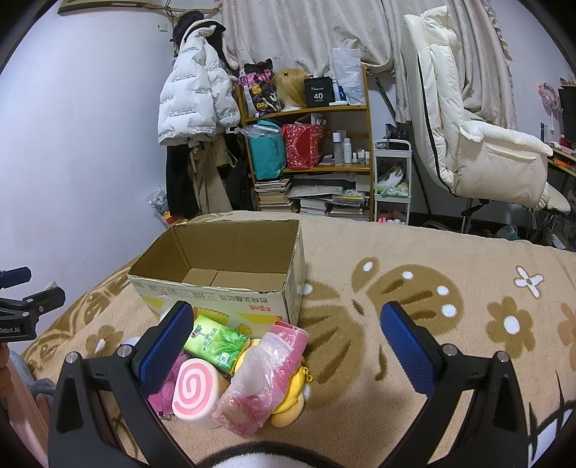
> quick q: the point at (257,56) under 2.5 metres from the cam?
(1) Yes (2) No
1
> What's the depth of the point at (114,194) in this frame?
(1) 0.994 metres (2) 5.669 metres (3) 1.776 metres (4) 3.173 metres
1
